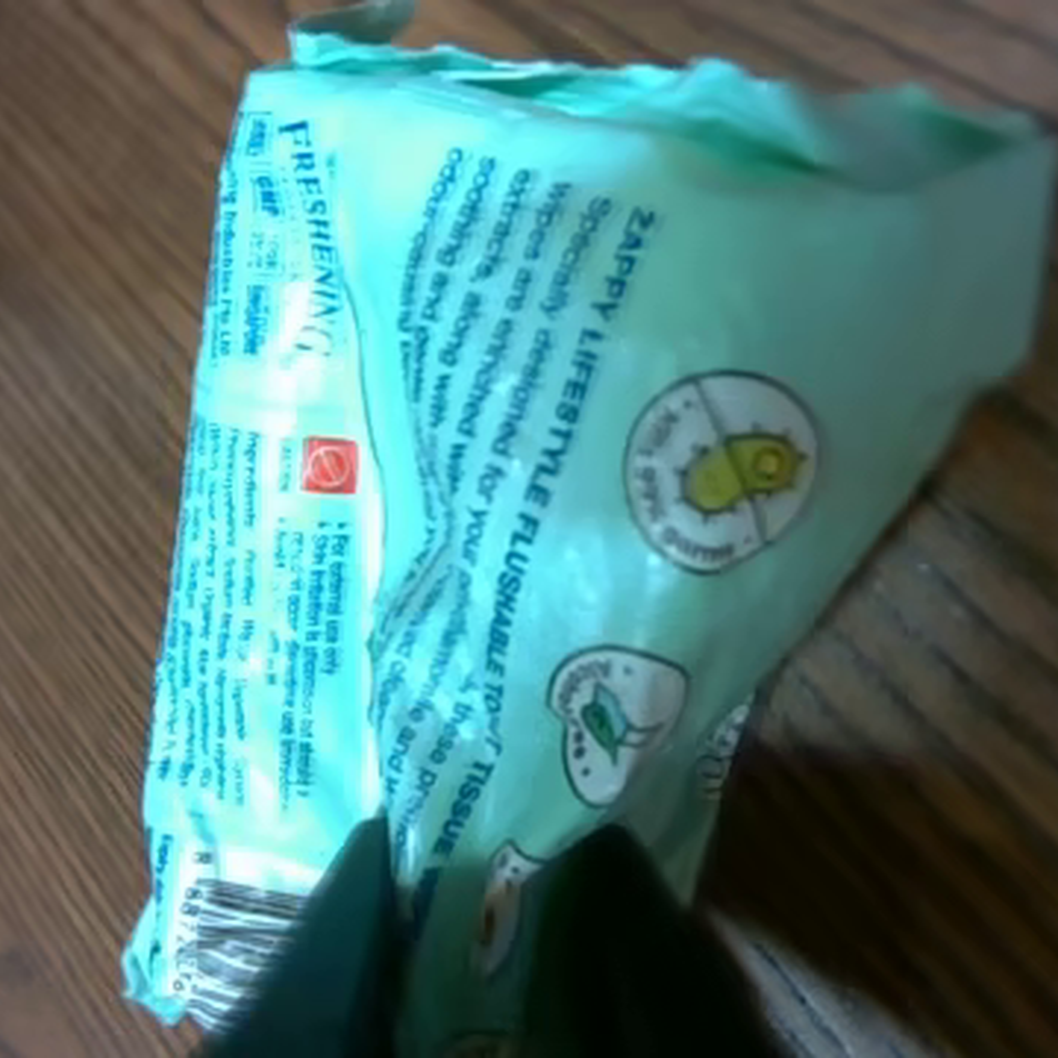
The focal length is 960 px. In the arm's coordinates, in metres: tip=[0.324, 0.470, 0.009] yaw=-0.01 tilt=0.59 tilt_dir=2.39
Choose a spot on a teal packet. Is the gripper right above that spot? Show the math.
Teal packet: at (621, 304)
Spot straight below the gripper: (583, 824)
Gap right in the image ≈ 0.017 m
Gap up in the image ≈ 0.052 m
Image right, in the arm's axes = (cos(yaw), sin(yaw)) = (cos(-0.01), sin(-0.01)) = (1.000, -0.010)
Image up, in the arm's axes = (-sin(yaw), cos(yaw)) = (0.010, 1.000)
Move = gap right · image right + gap up · image up = 0.017 · (1.000, -0.010) + 0.052 · (0.010, 1.000) = (0.018, 0.052) m
New position = tip + move = (0.324, 0.470) + (0.018, 0.052) = (0.342, 0.522) m
Length of the move = √(0.018² + 0.052²) = 0.055 m
Lined up (within 0.02 m)? 0.055 ≥ 0.02, so no
